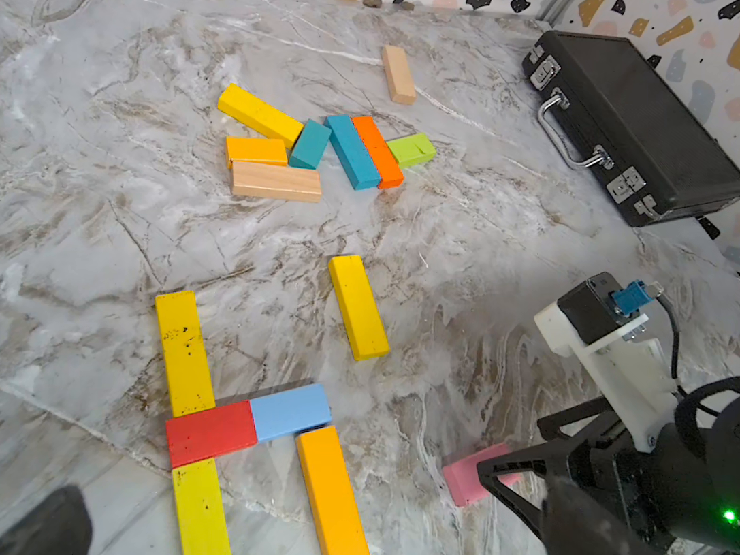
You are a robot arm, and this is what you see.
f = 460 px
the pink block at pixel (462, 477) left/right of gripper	right
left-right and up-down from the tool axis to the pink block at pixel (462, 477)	right by 0.12 meters, down by 0.22 meters
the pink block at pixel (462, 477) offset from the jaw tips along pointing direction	0.18 meters
